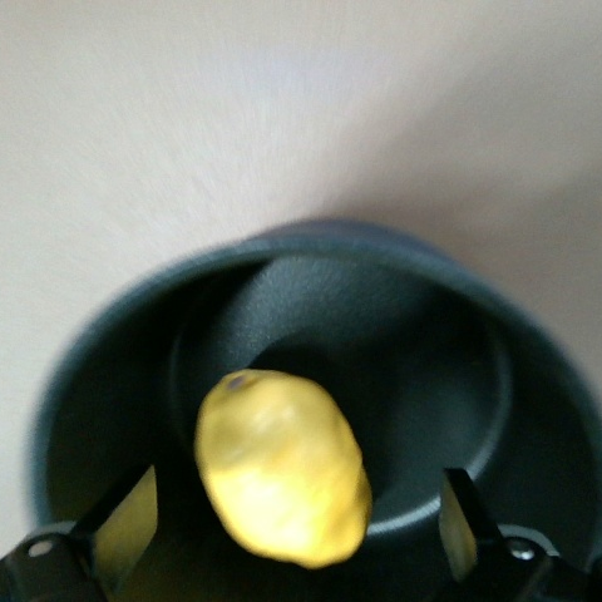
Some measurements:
need width of the potato near column 284, row 465
(Unit: mm)
Answer:
60
Looking at this photo, what's the depth of the potato near column 284, row 465? (Unit: mm)
Answer:
171
